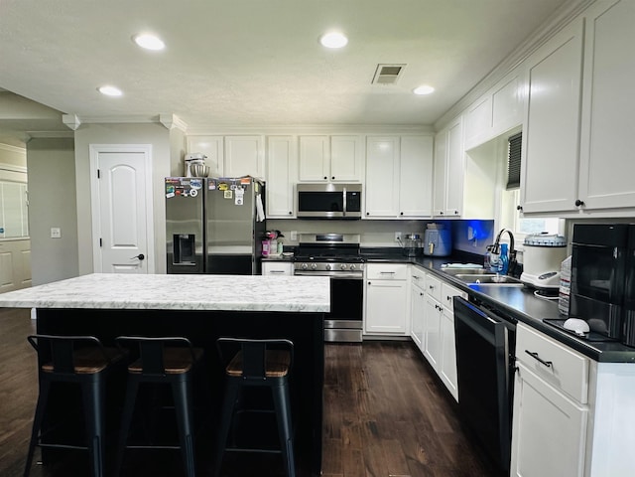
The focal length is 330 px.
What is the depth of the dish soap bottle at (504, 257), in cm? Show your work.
Endpoints: (504, 243), (503, 275)
Real span ~ 25.6 cm
Span in pixels = sqrt((504 - 503)**2 + (275 - 243)**2) = 32 px
Distance from the camera = focal length * real span / span in pixels = 330 * 25.6 / 32 = 264.0 cm
